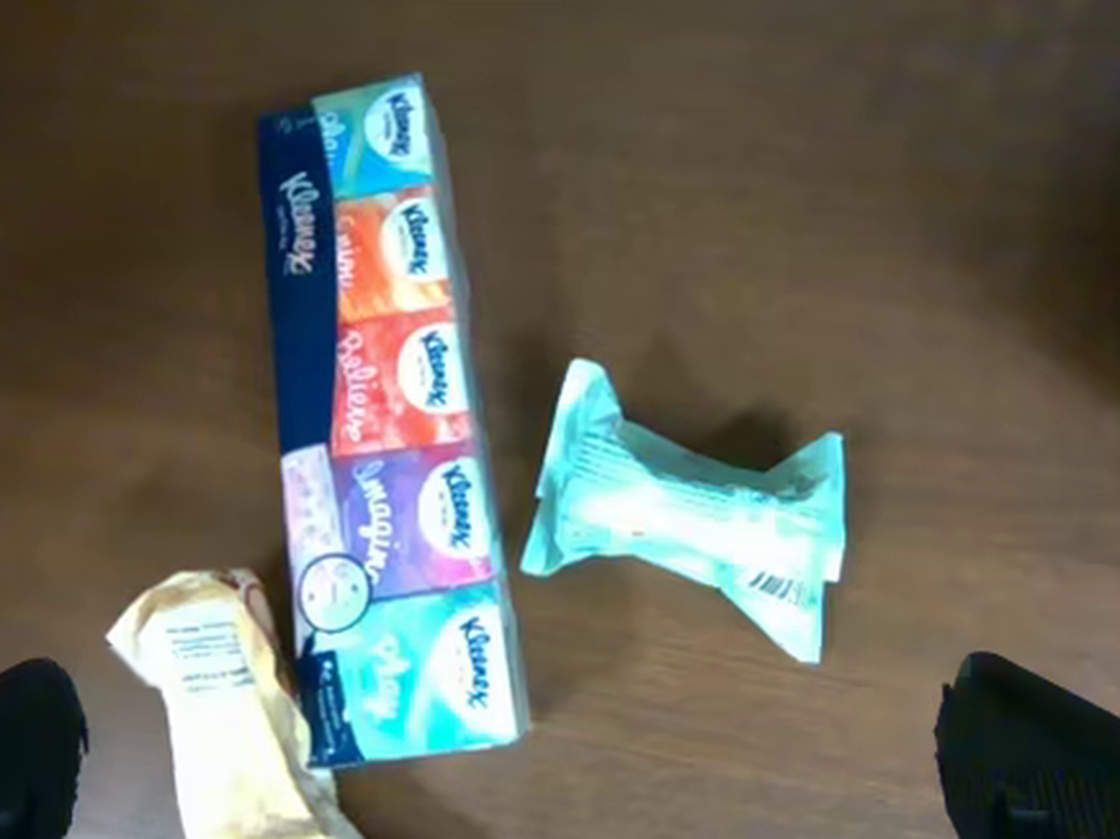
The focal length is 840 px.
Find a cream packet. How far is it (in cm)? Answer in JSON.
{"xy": [225, 716], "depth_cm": 27.8}
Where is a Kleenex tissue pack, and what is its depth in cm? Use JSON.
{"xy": [384, 410], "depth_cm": 31.2}
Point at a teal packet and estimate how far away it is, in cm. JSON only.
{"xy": [701, 505], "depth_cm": 29.3}
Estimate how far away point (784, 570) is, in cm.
29.5
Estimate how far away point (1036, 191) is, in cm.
36.5
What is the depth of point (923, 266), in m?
0.36
